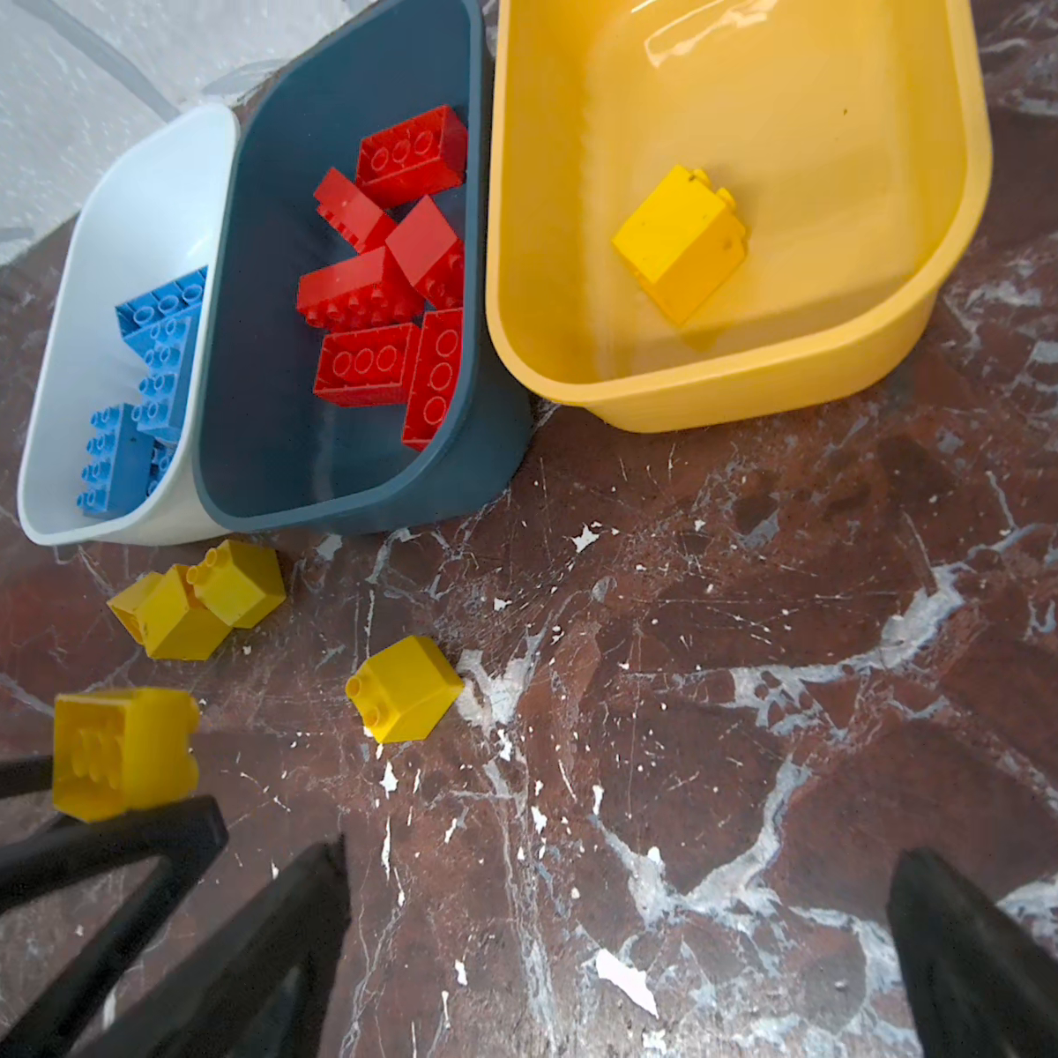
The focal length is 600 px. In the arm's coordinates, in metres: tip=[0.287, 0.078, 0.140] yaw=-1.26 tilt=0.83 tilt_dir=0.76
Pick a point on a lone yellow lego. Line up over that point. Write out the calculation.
Lone yellow lego: pixel (405, 689)
Where the gripper would land: (773, 782)
Offset right in the picture: about -0.150 m
Offset up in the picture: about 0.029 m
Picture right, in the arm's axes = (cos(yaw), sin(yaw)) = (cos(-1.26), sin(-1.26)) = (0.306, -0.952)
Picture up, in the arm's axes = (-sin(yaw), cos(yaw)) = (0.952, 0.306)
Move = offset right * picture right + offset up * picture up = -0.150 * (0.306, -0.952) + 0.029 * (0.952, 0.306) = (-0.018, 0.152) m
New position = tip + move = (0.287, 0.078) + (-0.018, 0.152) = (0.269, 0.230) m
Distance to move = sqrt((-0.018)^2 + 0.152^2) = 0.153 m
Already lined up (within 0.02 m)? 0.153 >= 0.02, so no
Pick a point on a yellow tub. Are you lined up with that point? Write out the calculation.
Yellow tub: pixel (841, 166)
Where the gripper would land: (773, 782)
Offset right in the picture: about 0.043 m
Offset up in the picture: about 0.226 m
Picture right, in the arm's axes = (cos(yaw), sin(yaw)) = (cos(-1.26), sin(-1.26)) = (0.306, -0.952)
Picture up, in the arm's axes = (-sin(yaw), cos(yaw)) = (0.952, 0.306)
Move = offset right * picture right + offset up * picture up = 0.043 * (0.306, -0.952) + 0.226 * (0.952, 0.306) = (0.228, 0.028) m
New position = tip + move = (0.287, 0.078) + (0.228, 0.028) = (0.515, 0.106) m
Distance to move = sqrt(0.228^2 + 0.028^2) = 0.230 m
Lined up (within 0.02 m)? 0.230 >= 0.02, so no
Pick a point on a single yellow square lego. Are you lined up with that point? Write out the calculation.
Single yellow square lego: pixel (677, 239)
Where the gripper would land: (773, 782)
Offset right in the picture: about -0.018 m
Offset up in the picture: about 0.189 m
Picture right, in the arm's axes = (cos(yaw), sin(yaw)) = (cos(-1.26), sin(-1.26)) = (0.306, -0.952)
Picture up, in the arm's axes = (-sin(yaw), cos(yaw)) = (0.952, 0.306)
Move = offset right * picture right + offset up * picture up = -0.018 * (0.306, -0.952) + 0.189 * (0.952, 0.306) = (0.174, 0.075) m
New position = tip + move = (0.287, 0.078) + (0.174, 0.075) = (0.461, 0.153) m
Distance to move = sqrt(0.174^2 + 0.075^2) = 0.189 m
Lined up (within 0.02 m)? 0.189 >= 0.02, so no
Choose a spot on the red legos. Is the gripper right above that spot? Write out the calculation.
Red legos: pixel (379, 291)
Where the gripper would land: (773, 782)
Offset right in the picture: about -0.180 m
Offset up in the picture: about 0.217 m
Picture right, in the arm's axes = (cos(yaw), sin(yaw)) = (cos(-1.26), sin(-1.26)) = (0.306, -0.952)
Picture up, in the arm's axes = (-sin(yaw), cos(yaw)) = (0.952, 0.306)
Move = offset right * picture right + offset up * picture up = -0.180 * (0.306, -0.952) + 0.217 * (0.952, 0.306) = (0.152, 0.238) m
New position = tip + move = (0.287, 0.078) + (0.152, 0.238) = (0.439, 0.316) m
Distance to move = sqrt(0.152^2 + 0.238^2) = 0.282 m
Lined up (within 0.02 m)? 0.282 >= 0.02, so no
